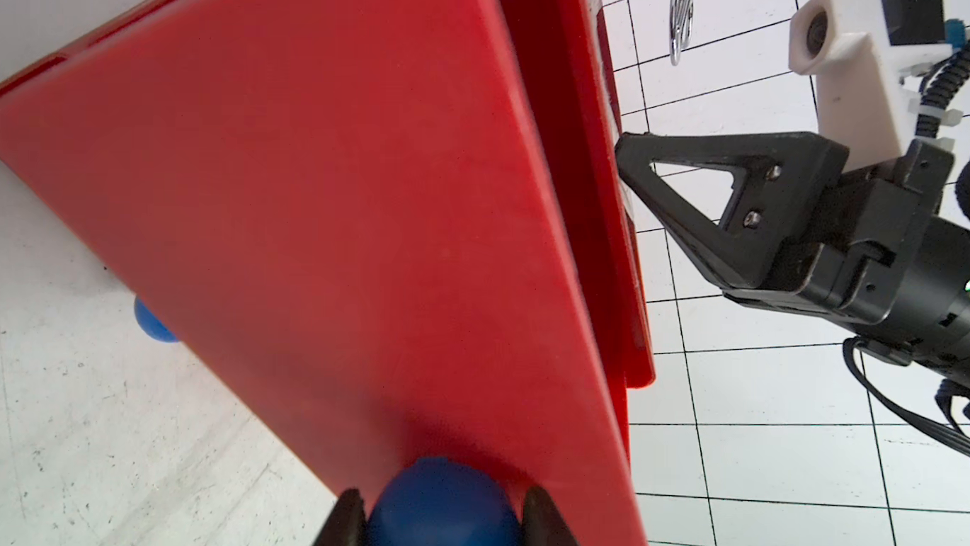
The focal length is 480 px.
fingertip-to-blue knob near (x=442, y=531) distance: 13 millimetres
